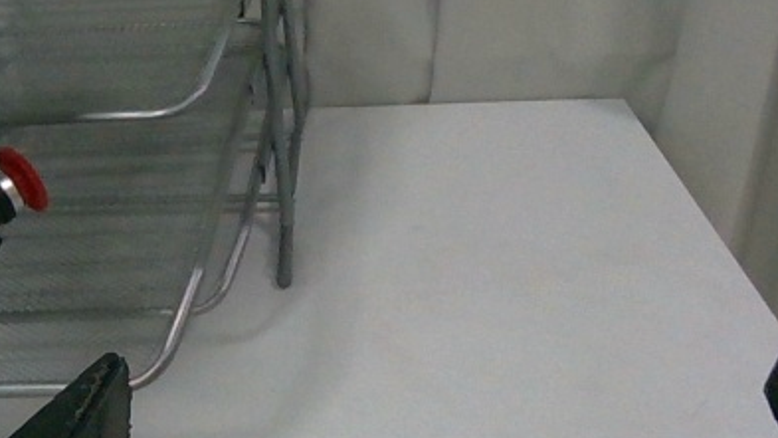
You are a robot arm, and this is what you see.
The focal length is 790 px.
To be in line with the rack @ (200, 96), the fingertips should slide 9 cm left.
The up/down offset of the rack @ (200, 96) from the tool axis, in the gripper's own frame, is 9 cm down.
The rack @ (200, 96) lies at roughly 40 cm from the camera.
